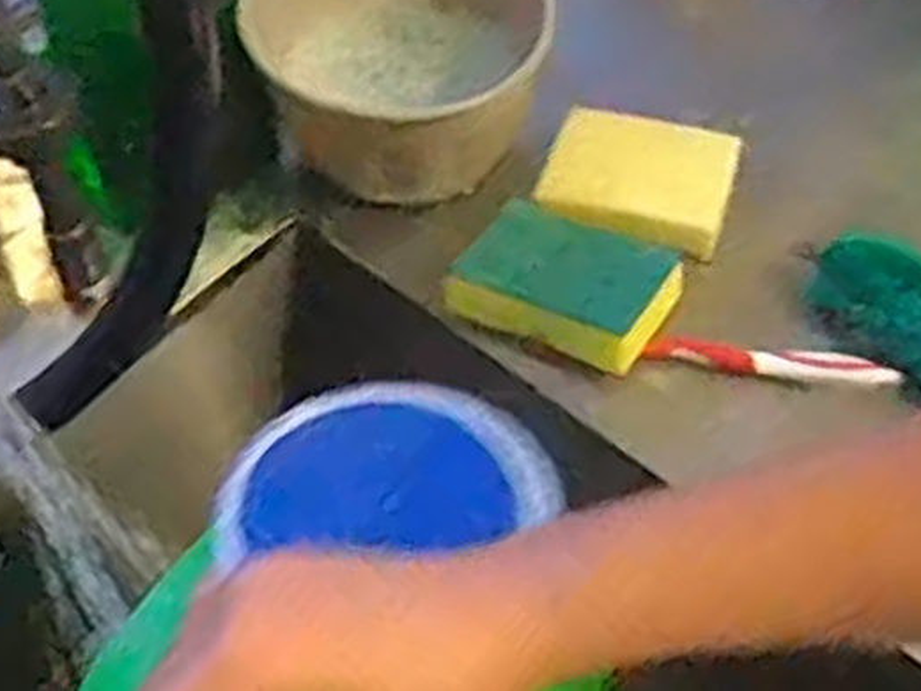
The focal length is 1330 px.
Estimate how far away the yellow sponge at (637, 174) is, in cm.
74.8
